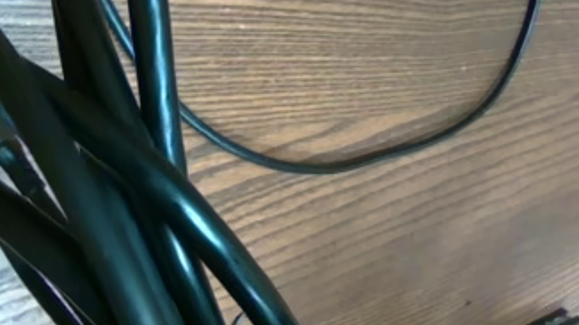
Compute the depth of the surface at (272, 253) in camera coordinates. 11.3 in.
How far does the surface at (469, 48) lie from the point of view of this shot? 13.2 in.
In this picture, how far from the camera is the surface at (322, 198)? 11.7 in.
Depth comparison between the surface at (308, 318) and the surface at (505, 251): which is farther? The surface at (505, 251).
what depth is the surface at (391, 0) at 11.2 in.
Estimate depth: the surface at (384, 4). 11.1 in.
